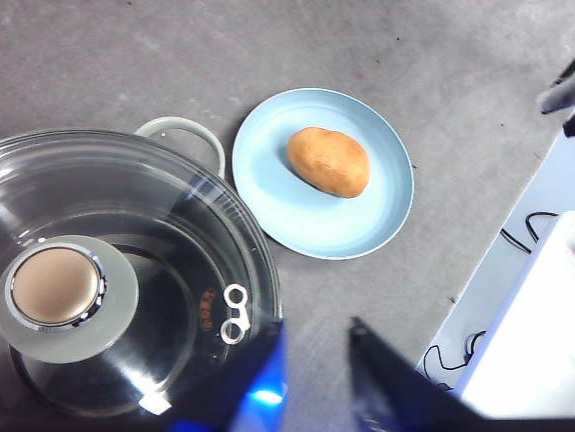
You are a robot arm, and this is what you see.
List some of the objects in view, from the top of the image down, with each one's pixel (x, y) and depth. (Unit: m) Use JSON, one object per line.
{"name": "brown potato", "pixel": [333, 162], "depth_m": 0.449}
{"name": "light blue plate", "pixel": [303, 219], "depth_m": 0.478}

